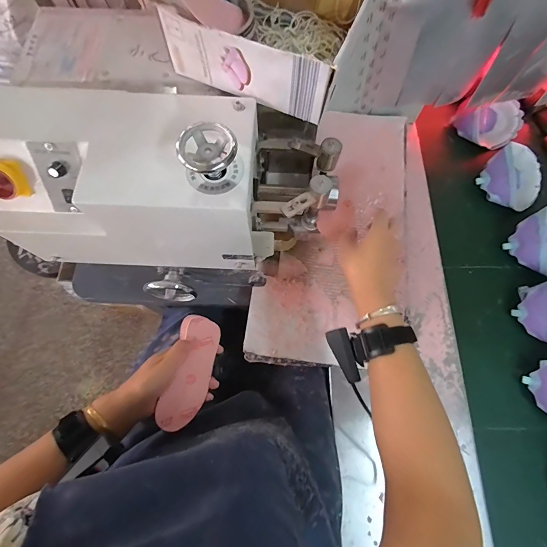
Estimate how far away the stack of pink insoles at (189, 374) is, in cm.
47.8
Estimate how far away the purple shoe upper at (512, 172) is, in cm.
71.8
